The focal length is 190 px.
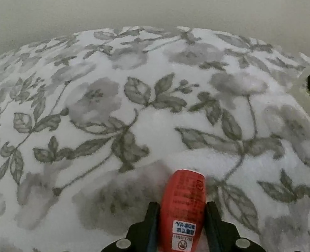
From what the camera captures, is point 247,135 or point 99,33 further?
point 99,33

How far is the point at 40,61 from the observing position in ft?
0.95

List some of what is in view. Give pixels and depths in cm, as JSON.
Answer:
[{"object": "floral blanket", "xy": [118, 106], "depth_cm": 18.6}, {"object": "red bottle", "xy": [185, 210], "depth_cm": 9.9}]

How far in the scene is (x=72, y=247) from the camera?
4.19 inches

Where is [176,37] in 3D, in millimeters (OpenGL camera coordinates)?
(28, 136, -272)

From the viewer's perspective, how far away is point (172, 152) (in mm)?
147

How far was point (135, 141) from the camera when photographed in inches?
6.21

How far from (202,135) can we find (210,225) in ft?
0.27

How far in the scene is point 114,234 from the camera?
0.11m

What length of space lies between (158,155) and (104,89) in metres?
0.11

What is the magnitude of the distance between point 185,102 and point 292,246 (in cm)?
15.4

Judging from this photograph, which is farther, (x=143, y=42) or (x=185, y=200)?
(x=143, y=42)

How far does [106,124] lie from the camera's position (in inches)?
6.85

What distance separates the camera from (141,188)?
0.428 feet

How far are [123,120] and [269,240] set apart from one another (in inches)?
6.07

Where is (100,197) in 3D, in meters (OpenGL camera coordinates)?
(-0.041, -0.050, -0.129)

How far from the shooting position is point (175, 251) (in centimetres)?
8.9
